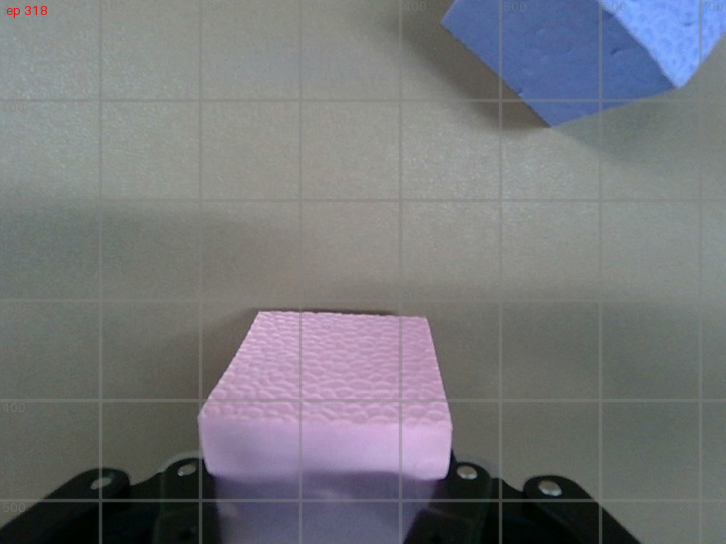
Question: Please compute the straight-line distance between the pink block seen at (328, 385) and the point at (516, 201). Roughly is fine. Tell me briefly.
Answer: roughly 105 millimetres

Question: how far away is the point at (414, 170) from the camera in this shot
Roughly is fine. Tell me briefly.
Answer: It's roughly 164 millimetres from the lens.

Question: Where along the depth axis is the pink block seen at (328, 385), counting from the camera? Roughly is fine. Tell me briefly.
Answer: The pink block seen at (328, 385) sits about 118 millimetres away.

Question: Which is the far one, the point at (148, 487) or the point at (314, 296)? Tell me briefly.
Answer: It's the point at (314, 296).

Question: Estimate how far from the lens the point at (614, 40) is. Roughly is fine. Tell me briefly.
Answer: Looks like 113 millimetres.

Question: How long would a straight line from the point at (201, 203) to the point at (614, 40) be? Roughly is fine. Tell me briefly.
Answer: 135 millimetres or so.

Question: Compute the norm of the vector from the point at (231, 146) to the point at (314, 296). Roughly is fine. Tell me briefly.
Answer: roughly 61 millimetres

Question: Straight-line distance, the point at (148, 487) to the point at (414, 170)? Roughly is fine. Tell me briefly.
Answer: About 131 millimetres.

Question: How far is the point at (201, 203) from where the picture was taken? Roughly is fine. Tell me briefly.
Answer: Roughly 155 millimetres.

